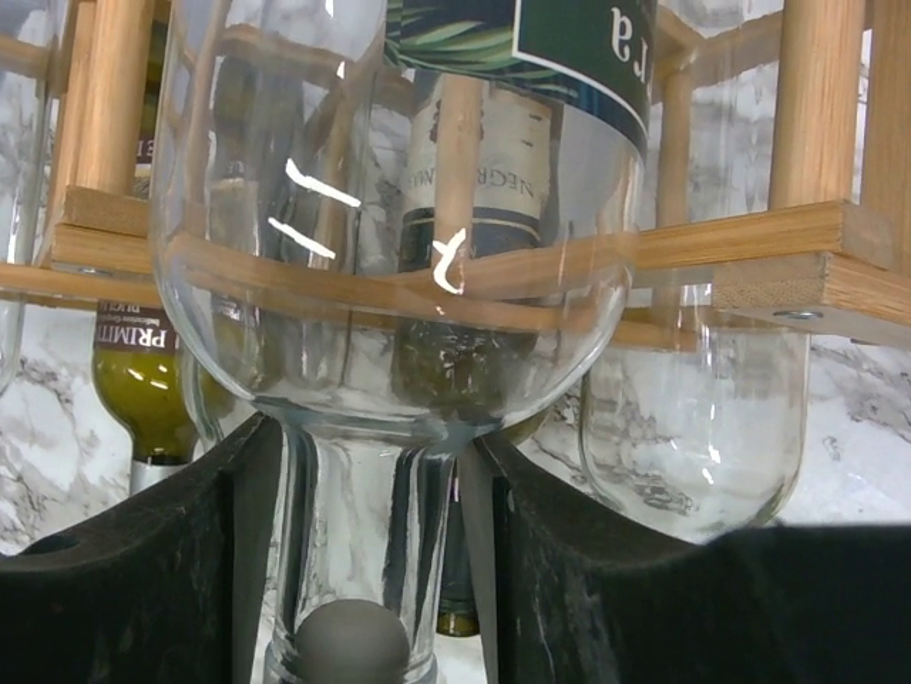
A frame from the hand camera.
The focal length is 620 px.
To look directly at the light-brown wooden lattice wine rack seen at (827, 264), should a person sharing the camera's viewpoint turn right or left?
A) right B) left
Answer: A
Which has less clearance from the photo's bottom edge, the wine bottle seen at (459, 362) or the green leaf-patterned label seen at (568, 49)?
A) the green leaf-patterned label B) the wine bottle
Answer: B
